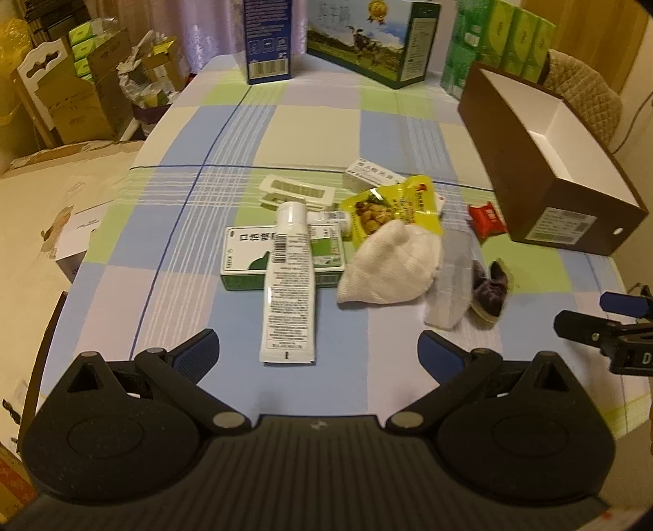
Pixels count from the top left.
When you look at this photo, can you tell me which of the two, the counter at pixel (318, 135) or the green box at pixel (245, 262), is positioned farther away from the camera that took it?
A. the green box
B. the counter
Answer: B
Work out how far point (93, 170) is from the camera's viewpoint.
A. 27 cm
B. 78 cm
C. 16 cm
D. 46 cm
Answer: B
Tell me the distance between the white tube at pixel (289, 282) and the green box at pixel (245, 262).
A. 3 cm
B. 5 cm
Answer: B
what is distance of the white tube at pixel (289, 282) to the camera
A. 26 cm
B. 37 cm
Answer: A
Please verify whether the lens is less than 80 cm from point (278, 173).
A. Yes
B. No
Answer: A
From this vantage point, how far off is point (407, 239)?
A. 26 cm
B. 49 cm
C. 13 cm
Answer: A
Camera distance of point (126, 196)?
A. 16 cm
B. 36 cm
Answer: B
